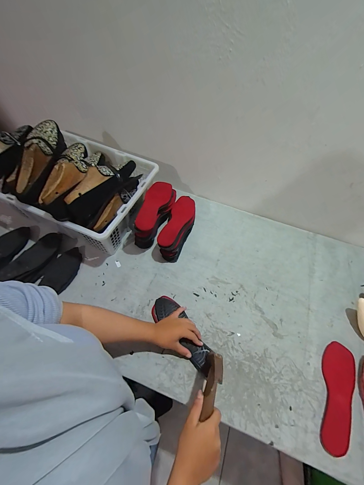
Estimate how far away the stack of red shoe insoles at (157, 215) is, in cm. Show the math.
Opposite edges: (166, 182), (139, 247)
Physical size ≈ 25.0 cm
Apparent size = √((166 - 139)² + (247 - 182)²) = 70 px
Focal length ≈ 200 px
Depth = focal length · physical size / apparent size = 200 · 25.0 / 70 = 71.4 cm
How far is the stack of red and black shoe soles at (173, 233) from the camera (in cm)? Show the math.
Opposite edges: (191, 198), (163, 258)
Physical size ≈ 23.7 cm
Apparent size = √((191 - 163)² + (258 - 198)²) = 66 px
Depth = focal length · physical size / apparent size = 200 · 23.7 / 66 = 71.8 cm
